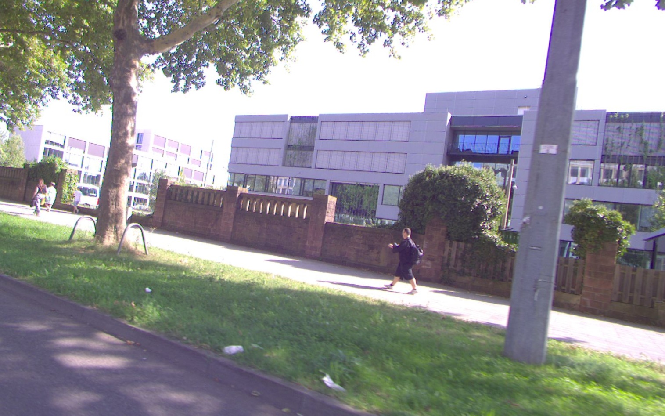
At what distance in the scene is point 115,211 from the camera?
9.90 m

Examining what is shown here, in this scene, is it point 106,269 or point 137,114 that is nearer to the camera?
point 106,269

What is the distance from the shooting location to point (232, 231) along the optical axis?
63.4ft

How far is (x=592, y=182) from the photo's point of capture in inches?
1705

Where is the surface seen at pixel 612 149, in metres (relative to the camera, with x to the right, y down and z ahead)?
(26.56, -5.38, 43.28)

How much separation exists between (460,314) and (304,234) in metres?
9.22

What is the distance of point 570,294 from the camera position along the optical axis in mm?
13037

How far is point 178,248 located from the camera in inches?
559

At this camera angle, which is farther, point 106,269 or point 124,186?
point 124,186

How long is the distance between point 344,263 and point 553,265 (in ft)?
35.9

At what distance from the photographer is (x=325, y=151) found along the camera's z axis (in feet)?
189

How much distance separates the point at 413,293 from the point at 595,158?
131ft

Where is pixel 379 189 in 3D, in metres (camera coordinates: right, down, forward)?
(5.69, -2.09, 53.22)

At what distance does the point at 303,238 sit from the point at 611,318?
34.0 feet

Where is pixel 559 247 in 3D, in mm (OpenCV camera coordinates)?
(3031, 517, 6005)

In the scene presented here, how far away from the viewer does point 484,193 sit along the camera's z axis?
14.4 m

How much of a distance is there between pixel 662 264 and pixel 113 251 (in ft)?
53.9

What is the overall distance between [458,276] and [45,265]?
1182 centimetres

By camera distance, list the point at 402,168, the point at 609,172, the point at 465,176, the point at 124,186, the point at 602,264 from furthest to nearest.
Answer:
1. the point at 402,168
2. the point at 609,172
3. the point at 465,176
4. the point at 602,264
5. the point at 124,186

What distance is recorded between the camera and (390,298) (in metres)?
10.2

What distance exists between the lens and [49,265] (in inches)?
270

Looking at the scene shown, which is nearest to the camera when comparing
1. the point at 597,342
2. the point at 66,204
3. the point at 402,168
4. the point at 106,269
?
the point at 106,269

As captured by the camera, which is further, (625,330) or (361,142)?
(361,142)
